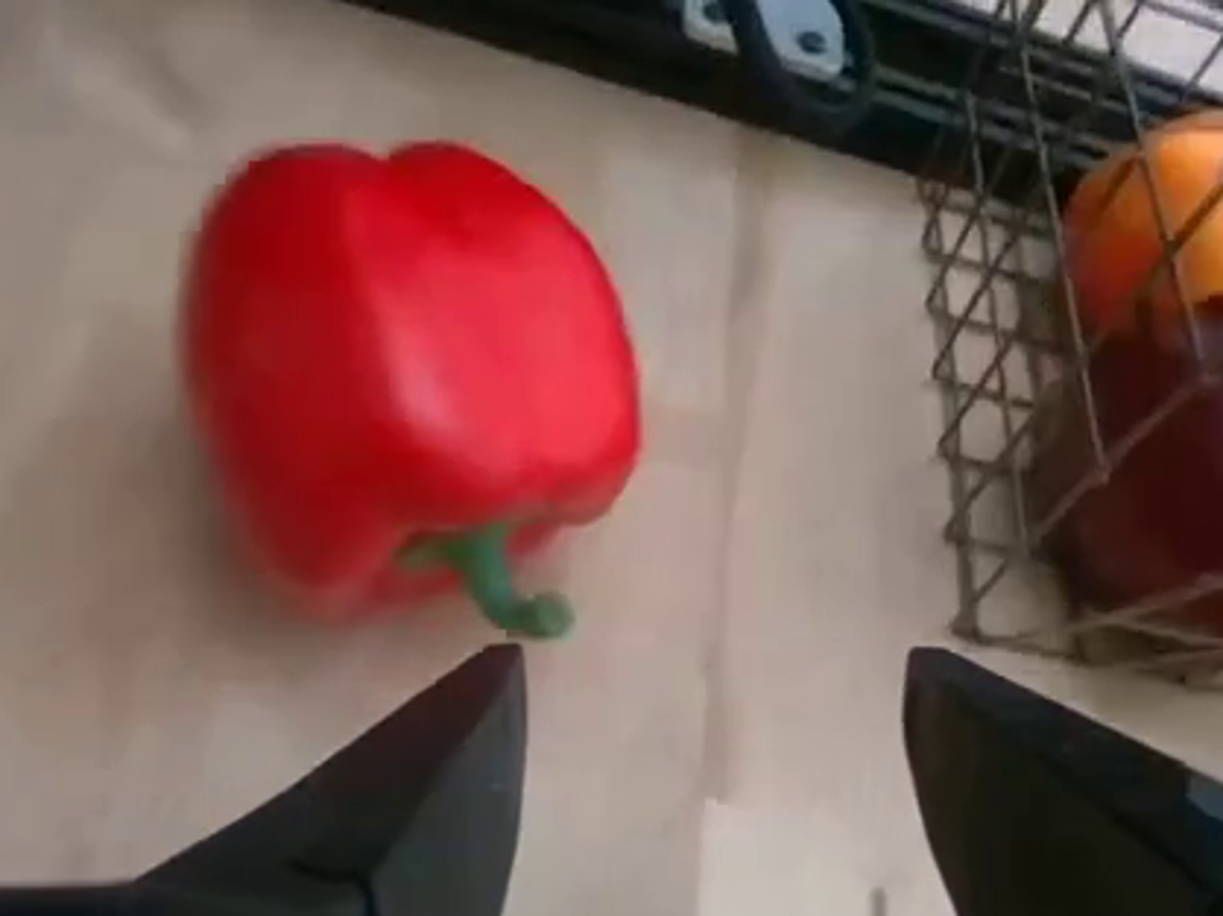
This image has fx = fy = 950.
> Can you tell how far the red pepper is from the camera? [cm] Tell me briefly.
About 13.9cm from the camera.
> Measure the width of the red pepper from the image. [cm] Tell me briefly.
Around 7.2cm across.
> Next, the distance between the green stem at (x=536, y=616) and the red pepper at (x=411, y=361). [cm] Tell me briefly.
roughly 4.8cm
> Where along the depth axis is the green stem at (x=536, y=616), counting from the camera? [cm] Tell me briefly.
About 16.0cm.
